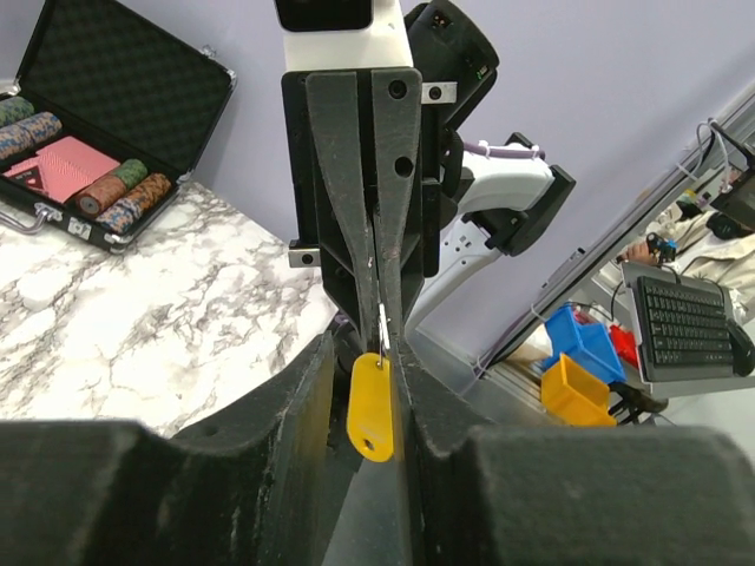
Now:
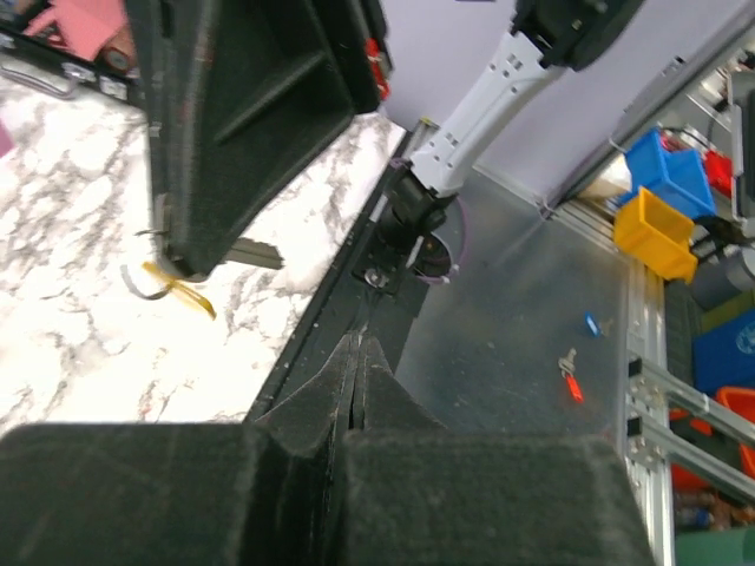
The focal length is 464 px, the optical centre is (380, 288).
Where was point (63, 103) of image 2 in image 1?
[23, 237]
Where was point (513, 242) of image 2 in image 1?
hidden
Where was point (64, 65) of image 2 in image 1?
[36, 204]
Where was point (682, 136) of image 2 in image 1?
[590, 311]
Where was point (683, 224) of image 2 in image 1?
[600, 388]
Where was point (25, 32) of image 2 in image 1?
[5, 174]
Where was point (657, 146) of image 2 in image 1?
[571, 319]
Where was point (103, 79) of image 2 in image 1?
[71, 220]
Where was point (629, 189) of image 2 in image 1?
[551, 354]
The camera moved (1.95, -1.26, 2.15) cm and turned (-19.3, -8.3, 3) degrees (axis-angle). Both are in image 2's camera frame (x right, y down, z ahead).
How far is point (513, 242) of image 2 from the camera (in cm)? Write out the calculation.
Match in image 1: hidden, so can't triangulate
Estimated depth ≈ 82.2 cm
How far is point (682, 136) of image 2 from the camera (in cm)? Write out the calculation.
Match in image 1: (590, 311)
Lens distortion: small
With the camera's turn undone = (590, 311) rotated by (19.3, 8.3, -3) degrees = (687, 131)
Shift in x = 687 - 682 = 5 px, too small to triangulate
Estimated depth ≈ 121.6 cm
